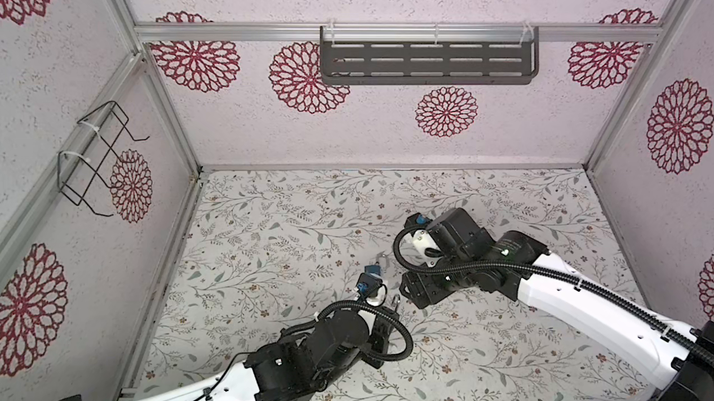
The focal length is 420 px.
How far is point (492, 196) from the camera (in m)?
1.169
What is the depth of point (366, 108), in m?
1.133
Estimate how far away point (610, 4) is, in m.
0.922
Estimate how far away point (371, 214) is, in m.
1.130
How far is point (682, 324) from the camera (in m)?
0.447
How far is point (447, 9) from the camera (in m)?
0.928
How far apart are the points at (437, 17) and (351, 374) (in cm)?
79.7
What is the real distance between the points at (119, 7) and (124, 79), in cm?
14.8
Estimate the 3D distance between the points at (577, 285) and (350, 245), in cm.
64.4
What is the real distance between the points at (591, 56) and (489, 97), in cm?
25.2
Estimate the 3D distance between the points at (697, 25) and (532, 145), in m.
0.459
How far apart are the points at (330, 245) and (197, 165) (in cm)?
51.0
